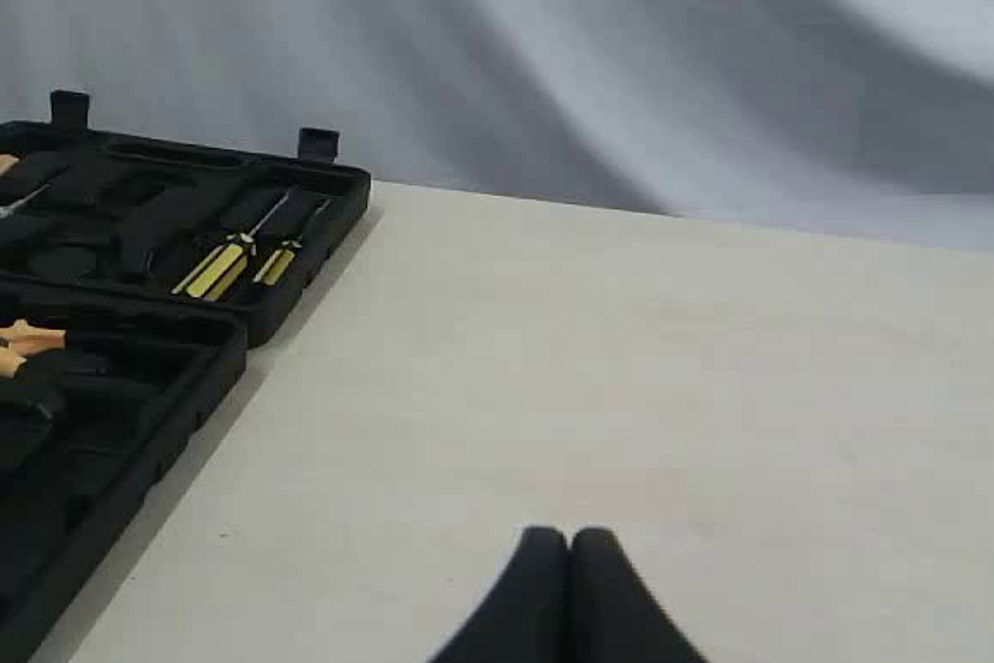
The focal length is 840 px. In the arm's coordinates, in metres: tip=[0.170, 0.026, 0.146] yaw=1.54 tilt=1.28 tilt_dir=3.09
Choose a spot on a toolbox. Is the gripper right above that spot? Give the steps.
Toolbox: pixel (187, 404)
Spot straight below the gripper: below the image
Error right in the image ≈ -0.149 m
Error up in the image ≈ 0.222 m
Image right, in the arm's axes = (cos(yaw), sin(yaw)) = (cos(1.54), sin(1.54)) = (0.031, 1.000)
Image up, in the arm's axes = (-sin(yaw), cos(yaw)) = (-1.000, 0.031)
Move = error right * image right + error up * image up = -0.149 * (0.031, 1.000) + 0.222 * (-1.000, 0.031) = (-0.227, -0.142) m
Target = tip + move = (0.170, 0.026) + (-0.227, -0.142) = (-0.057, -0.116) m
Length of the move = sqrt((-0.227)^2 + (-0.142)^2) = 0.268 m
Lined up (within 0.02 m)? 0.268 >= 0.02, so no
